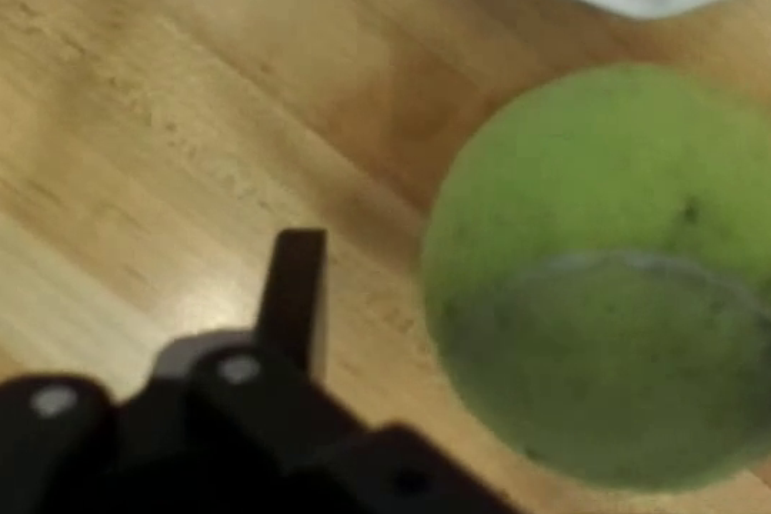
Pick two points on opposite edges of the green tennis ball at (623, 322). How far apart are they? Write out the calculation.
Physical span ≈ 5.6 cm
Opposite edges: (564, 471), (717, 90)
Span in the image = sqrt((717 - 564)^2 + (471 - 90)^2) = 411 px
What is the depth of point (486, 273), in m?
0.137
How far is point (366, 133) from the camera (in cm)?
19.5
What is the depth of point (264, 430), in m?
0.104
